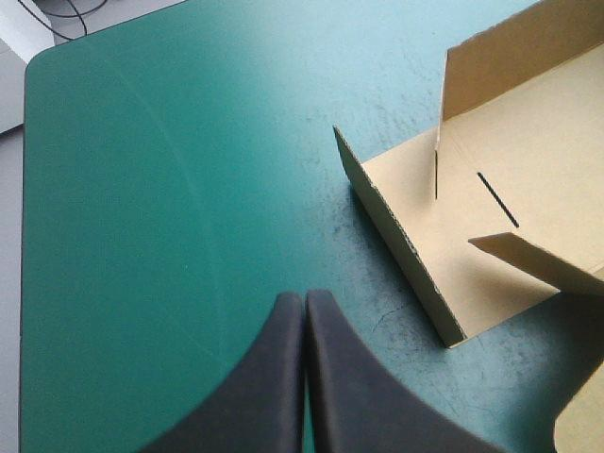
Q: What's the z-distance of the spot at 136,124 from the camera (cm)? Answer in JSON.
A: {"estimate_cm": 53}
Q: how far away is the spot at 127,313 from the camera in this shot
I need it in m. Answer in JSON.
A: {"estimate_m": 0.44}
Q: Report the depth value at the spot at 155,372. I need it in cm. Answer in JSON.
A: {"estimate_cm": 41}
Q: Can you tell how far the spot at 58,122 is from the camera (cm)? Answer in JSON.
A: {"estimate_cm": 56}
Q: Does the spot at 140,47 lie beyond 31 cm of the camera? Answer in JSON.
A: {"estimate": true}
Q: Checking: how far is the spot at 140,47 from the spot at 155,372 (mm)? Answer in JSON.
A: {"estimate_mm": 391}
